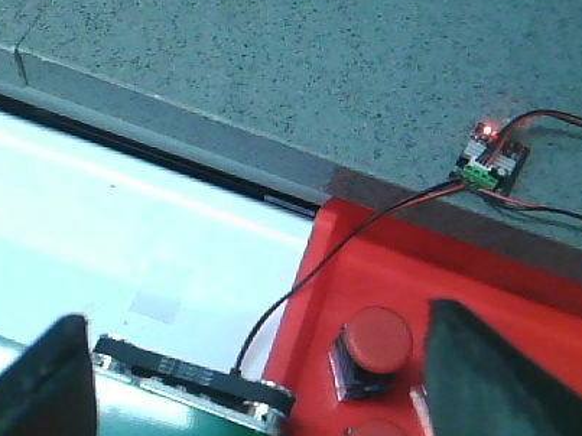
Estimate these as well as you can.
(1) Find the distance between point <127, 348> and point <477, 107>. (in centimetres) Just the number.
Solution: 26.6
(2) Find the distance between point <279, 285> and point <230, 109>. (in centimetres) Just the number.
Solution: 12.9
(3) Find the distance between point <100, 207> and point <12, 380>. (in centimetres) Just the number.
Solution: 42.3
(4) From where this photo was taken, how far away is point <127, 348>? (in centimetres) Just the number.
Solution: 40.7
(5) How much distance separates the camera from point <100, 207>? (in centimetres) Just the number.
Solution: 50.1
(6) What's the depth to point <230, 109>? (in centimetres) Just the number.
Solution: 44.0
